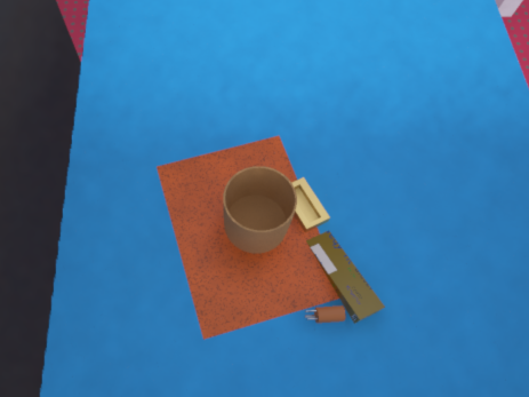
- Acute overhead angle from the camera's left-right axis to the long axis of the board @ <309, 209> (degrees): 61
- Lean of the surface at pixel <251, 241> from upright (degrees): 1
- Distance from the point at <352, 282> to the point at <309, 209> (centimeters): 15.4
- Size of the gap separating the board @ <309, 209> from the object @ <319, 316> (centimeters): 14.0
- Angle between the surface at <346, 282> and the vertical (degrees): 79
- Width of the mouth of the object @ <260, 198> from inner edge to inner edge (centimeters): 11.3
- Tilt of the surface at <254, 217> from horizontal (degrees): 0
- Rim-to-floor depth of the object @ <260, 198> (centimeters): 9.6
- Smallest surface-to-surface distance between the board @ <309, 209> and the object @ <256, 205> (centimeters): 1.3
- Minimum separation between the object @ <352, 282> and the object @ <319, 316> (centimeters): 0.8
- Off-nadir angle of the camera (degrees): 27
